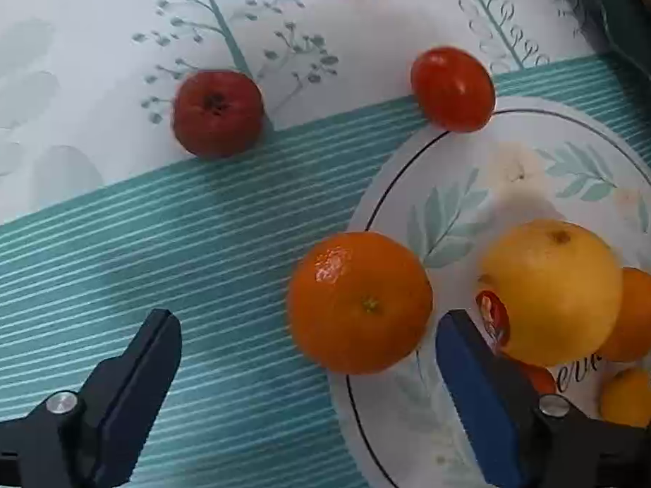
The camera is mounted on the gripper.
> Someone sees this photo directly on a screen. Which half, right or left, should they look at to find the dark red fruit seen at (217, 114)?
Left.
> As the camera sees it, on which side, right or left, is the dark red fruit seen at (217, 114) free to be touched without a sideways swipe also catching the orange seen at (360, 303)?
Left.
